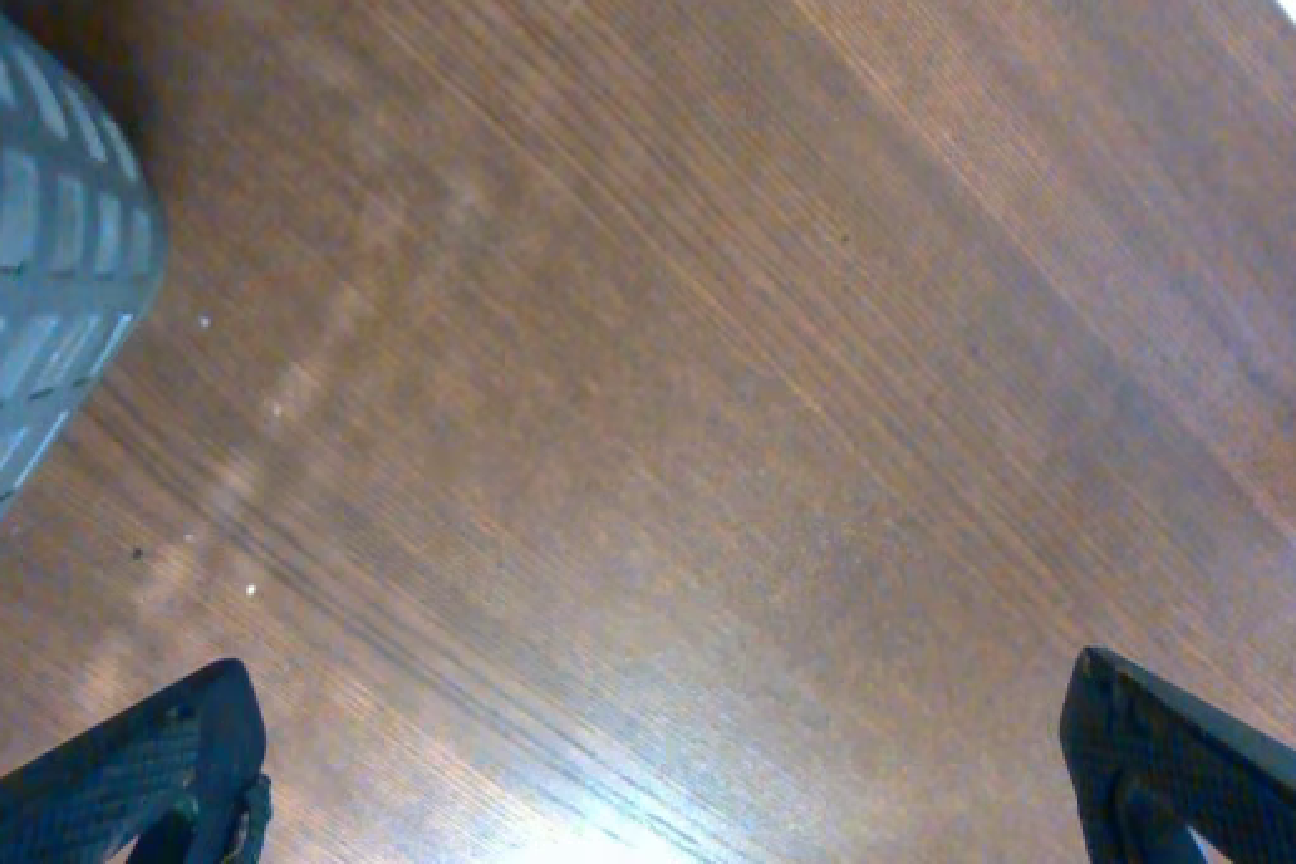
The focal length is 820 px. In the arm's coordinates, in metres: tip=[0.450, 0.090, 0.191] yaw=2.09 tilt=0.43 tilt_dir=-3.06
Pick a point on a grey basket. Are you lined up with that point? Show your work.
Grey basket: pixel (16, 239)
Going straight down, the gripper lands at: (559, 468)
Gap right in the image ≈ -0.106 m
Gap up in the image ≈ 0.061 m
Image right, in the arm's axes = (cos(yaw), sin(yaw)) = (cos(2.09), sin(2.09)) = (-0.496, 0.868)
Image up, in the arm's axes = (-sin(yaw), cos(yaw)) = (-0.868, -0.496)
Move = gap right · image right + gap up · image up = -0.106 · (-0.496, 0.868) + 0.061 · (-0.868, -0.496) = (0.000, -0.122) m
New position = tip + move = (0.450, 0.090) + (0.000, -0.122) = (0.450, -0.032) m
Distance to move = √(0.000² + (-0.122)²) = 0.122 m
Lined up (within 0.02 m)? 0.122 ≥ 0.02, so no
